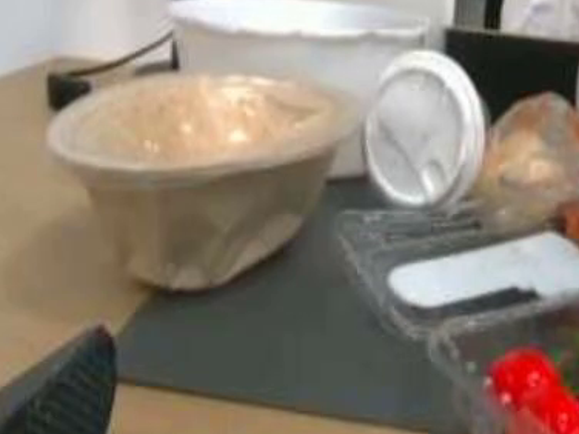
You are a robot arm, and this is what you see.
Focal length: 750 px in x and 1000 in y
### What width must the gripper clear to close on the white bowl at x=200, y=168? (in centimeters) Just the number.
12

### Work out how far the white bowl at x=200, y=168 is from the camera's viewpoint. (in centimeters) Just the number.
33

